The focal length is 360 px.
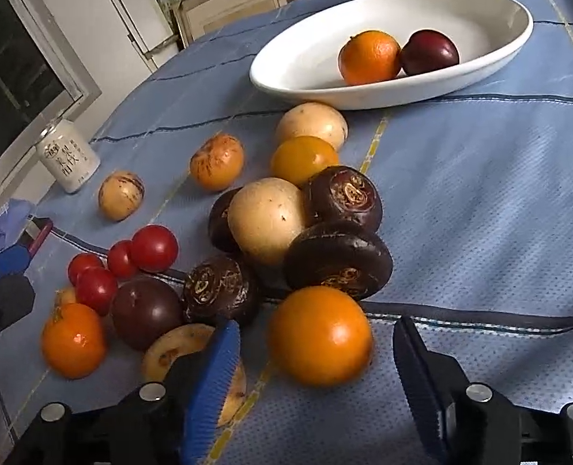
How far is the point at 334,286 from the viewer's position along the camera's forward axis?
133 millimetres

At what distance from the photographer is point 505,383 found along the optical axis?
0.323 feet

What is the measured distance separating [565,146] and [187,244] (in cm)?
24.5

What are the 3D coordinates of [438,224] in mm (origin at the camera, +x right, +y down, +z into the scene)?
(73, -4, 160)

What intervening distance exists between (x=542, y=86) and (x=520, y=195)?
117 millimetres

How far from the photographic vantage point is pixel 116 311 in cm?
16.7

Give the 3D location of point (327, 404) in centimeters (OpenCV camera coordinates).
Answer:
(1.5, 6.6, 12.5)

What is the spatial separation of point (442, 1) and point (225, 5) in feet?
4.340

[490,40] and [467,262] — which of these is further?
[490,40]

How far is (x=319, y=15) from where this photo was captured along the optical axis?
358 millimetres

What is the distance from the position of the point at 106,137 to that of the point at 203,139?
273 mm

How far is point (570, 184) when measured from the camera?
137 mm

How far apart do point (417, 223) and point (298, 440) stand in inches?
4.47

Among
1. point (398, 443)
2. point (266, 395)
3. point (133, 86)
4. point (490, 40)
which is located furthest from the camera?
point (133, 86)

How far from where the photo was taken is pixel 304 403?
12.9 cm

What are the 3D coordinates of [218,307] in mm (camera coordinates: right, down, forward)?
(-32, 35, 159)

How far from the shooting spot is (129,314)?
0.162 m

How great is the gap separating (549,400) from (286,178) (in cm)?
16.0

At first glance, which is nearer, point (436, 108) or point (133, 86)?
point (436, 108)

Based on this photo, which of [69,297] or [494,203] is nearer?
[494,203]

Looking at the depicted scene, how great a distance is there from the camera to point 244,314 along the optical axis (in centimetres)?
16.2

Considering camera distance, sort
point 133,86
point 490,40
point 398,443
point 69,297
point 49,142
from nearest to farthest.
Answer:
1. point 398,443
2. point 69,297
3. point 490,40
4. point 49,142
5. point 133,86

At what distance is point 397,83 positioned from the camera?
18.9 cm
